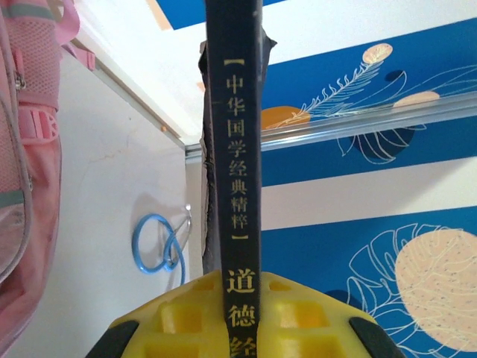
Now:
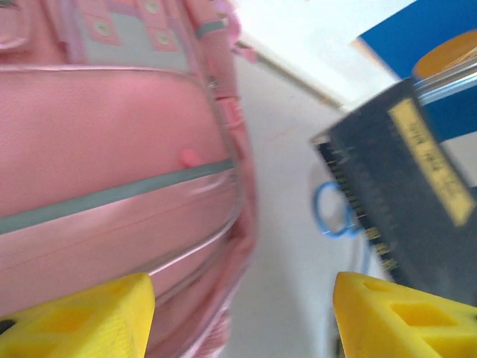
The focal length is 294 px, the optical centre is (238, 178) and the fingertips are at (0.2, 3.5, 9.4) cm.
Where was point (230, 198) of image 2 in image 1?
[10, 243]
